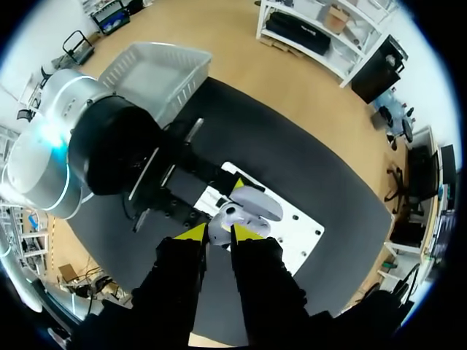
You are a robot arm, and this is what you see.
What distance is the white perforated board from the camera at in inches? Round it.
Approx. 12 inches
